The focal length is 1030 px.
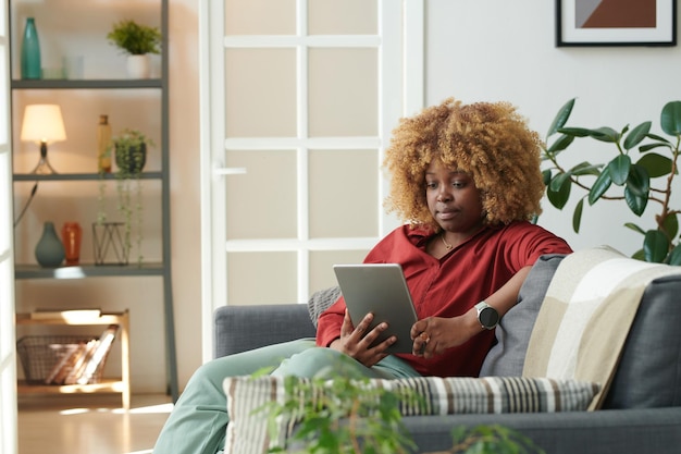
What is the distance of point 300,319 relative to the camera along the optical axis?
2885 millimetres

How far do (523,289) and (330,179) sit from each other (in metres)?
2.02

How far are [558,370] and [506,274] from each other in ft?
1.93

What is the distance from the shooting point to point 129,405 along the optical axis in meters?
4.74

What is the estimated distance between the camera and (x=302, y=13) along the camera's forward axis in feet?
13.6

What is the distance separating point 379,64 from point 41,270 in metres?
1.77

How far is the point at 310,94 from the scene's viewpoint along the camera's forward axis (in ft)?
13.8

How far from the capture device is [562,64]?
4.18 metres

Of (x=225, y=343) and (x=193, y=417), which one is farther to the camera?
(x=225, y=343)

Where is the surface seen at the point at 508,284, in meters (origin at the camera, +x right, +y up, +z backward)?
(0.38, -0.13, -2.35)

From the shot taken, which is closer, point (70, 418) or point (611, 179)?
point (611, 179)

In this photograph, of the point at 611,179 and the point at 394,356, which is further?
the point at 611,179

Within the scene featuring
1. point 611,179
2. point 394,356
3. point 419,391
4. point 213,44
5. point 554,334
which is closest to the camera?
point 419,391

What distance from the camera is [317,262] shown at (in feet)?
13.8

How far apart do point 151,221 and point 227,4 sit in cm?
131

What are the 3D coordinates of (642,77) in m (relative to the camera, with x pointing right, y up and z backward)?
(1.23, 0.61, -4.18)

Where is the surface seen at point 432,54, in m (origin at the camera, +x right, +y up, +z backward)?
(0.37, 0.70, -4.17)

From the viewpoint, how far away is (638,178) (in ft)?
11.2

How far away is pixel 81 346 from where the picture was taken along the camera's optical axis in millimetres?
4656

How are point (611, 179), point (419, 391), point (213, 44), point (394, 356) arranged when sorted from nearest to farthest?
1. point (419, 391)
2. point (394, 356)
3. point (611, 179)
4. point (213, 44)

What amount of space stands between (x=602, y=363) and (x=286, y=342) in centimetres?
125

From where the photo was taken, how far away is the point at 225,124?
4168 mm

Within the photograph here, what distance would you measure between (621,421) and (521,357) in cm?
58
